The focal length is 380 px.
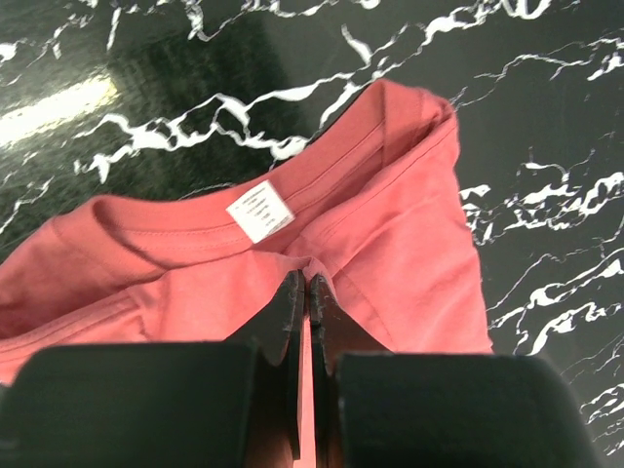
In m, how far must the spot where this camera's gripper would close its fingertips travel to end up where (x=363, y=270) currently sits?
0.08

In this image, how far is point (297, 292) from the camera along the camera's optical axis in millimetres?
121

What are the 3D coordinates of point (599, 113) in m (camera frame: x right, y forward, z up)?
(0.200, 0.263, 0.087)

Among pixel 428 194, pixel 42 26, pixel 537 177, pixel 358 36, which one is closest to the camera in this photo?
pixel 42 26

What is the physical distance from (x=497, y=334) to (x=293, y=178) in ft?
0.71

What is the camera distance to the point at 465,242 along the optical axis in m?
0.24

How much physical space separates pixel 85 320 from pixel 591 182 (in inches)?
13.50

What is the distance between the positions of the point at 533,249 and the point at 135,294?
10.81 inches

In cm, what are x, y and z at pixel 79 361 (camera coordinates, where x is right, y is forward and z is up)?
(-2.1, 3.3, -1.1)

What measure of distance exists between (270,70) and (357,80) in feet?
0.16

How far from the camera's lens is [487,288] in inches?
11.18

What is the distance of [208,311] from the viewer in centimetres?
20.3

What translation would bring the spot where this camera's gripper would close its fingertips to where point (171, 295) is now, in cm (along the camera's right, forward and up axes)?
(-7.3, 4.9, -1.1)

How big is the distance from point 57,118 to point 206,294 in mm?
109

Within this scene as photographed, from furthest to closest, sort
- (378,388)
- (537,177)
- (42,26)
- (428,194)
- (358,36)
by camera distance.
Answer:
1. (537,177)
2. (428,194)
3. (358,36)
4. (42,26)
5. (378,388)

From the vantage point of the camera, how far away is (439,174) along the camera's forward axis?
225 millimetres

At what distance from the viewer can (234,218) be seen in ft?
0.66

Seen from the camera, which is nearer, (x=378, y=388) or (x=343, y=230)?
(x=378, y=388)

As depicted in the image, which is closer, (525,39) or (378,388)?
(378,388)

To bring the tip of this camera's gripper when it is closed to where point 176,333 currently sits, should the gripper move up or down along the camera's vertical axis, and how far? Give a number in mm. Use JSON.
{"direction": "down", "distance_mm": 31}

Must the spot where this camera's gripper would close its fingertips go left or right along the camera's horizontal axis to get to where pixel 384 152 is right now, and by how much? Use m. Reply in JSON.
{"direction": "right", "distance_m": 0.043}

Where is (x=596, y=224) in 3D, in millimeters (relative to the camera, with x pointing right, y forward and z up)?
(223, 297, 10)

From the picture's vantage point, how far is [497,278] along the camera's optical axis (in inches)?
11.18

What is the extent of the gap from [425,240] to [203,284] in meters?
0.13

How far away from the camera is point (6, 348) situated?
170 mm

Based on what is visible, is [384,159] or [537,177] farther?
[537,177]

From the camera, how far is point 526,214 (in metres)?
0.27
